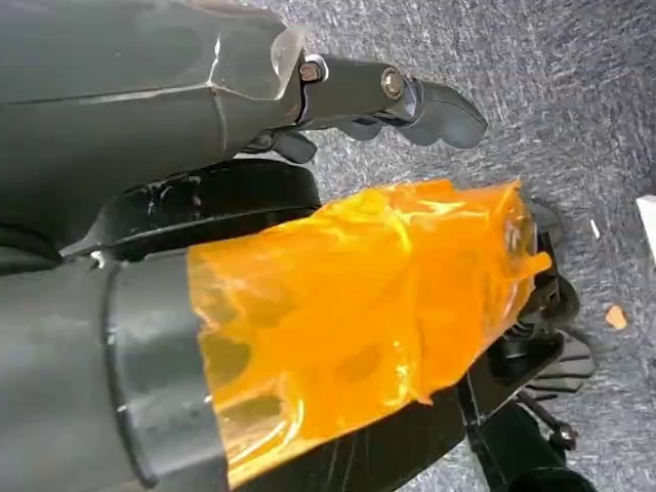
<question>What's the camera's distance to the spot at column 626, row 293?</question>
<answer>I'd say 48.8 cm.</answer>
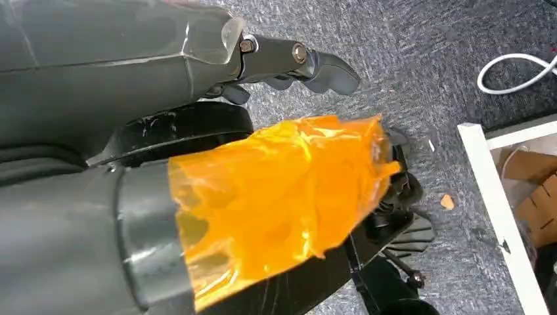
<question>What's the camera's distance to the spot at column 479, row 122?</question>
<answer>I'd say 48.4 cm.</answer>
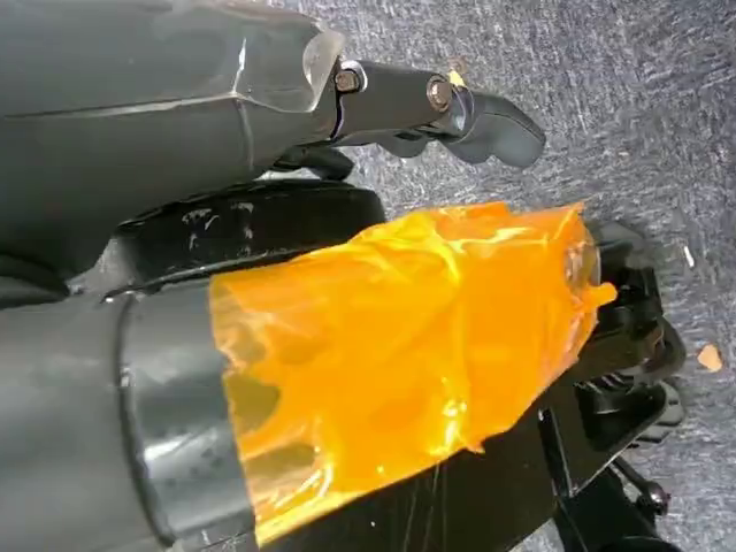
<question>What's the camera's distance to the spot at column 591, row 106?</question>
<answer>I'd say 52.1 cm.</answer>
